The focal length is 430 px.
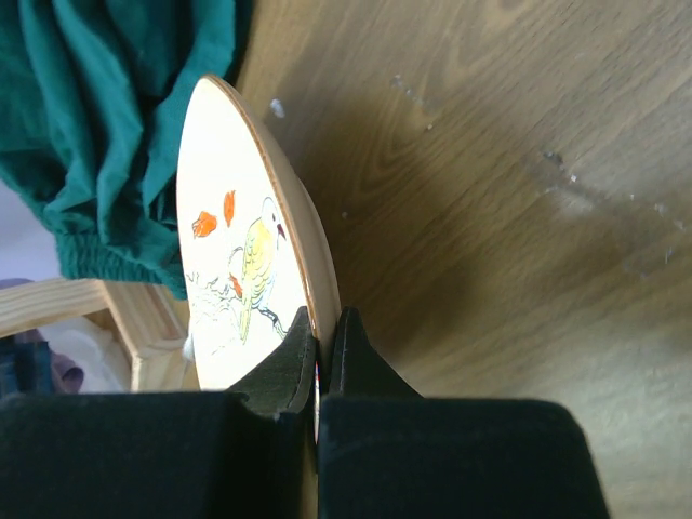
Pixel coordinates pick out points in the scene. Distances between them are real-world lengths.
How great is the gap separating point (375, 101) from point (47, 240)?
585 millimetres

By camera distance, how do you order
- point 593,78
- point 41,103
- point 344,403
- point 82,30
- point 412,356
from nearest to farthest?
point 344,403
point 593,78
point 412,356
point 82,30
point 41,103

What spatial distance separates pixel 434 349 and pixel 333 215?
0.09 meters

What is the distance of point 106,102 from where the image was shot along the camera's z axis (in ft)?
0.95

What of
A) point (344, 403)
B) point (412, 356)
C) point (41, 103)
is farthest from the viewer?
point (41, 103)

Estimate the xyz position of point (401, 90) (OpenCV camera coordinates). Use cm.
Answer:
(2.2, -7.1, 17.6)

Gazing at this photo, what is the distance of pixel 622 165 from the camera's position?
12.5 centimetres

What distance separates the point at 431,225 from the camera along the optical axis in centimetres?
18.1

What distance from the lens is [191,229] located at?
0.854ft

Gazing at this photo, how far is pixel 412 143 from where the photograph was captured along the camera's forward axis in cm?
17.8

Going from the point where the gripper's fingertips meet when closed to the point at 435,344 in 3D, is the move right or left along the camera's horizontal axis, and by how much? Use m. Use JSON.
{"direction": "right", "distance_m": 0.046}

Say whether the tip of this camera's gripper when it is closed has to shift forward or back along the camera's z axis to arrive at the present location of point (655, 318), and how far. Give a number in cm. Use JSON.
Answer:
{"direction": "back", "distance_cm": 2.2}

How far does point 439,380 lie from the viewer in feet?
0.65

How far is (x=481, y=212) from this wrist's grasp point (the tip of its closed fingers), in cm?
7.0

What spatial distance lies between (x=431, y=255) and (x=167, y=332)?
0.35 m

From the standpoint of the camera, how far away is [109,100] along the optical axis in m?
0.28

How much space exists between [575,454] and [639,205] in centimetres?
11.9

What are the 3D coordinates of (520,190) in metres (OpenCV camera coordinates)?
(0.060, -0.025, 0.149)

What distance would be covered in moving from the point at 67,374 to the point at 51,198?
0.27 meters

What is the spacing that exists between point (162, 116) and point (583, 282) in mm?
266

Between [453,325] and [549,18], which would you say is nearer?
[549,18]

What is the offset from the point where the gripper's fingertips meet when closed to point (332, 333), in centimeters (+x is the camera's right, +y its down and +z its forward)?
(0.2, 0.0, -3.2)

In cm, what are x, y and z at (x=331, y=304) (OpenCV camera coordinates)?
(-0.5, 1.2, 12.2)

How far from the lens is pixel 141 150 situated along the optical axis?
0.974 feet

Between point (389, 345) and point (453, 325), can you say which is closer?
point (453, 325)

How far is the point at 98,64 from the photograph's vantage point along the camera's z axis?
261 millimetres

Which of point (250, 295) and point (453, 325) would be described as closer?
point (453, 325)
